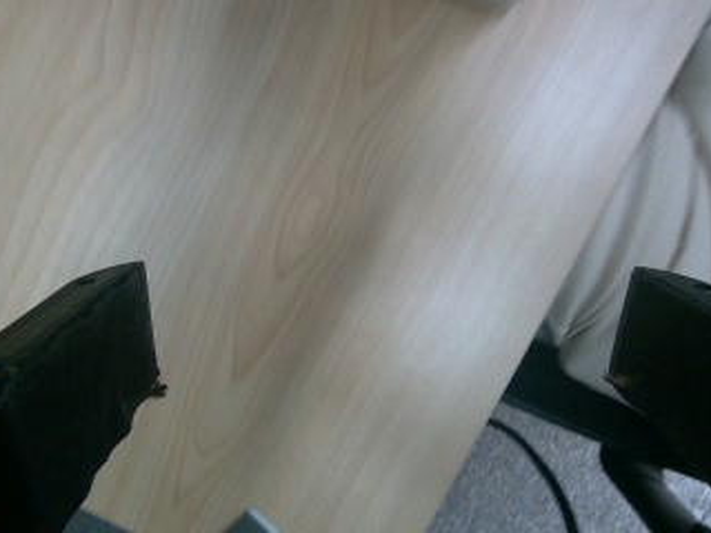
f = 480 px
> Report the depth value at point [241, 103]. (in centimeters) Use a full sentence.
The estimated depth of point [241, 103] from the camera is 22.8cm.
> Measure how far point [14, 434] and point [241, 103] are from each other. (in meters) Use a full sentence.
The direct distance between point [14, 434] and point [241, 103] works out to 0.199m.
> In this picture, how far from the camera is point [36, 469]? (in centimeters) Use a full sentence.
The estimated depth of point [36, 469] from the camera is 5.9cm.
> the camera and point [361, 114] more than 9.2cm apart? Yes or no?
yes
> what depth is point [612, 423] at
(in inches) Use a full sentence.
Measured from the camera, point [612, 423] is 14.9in away.
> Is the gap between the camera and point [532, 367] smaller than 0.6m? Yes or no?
yes
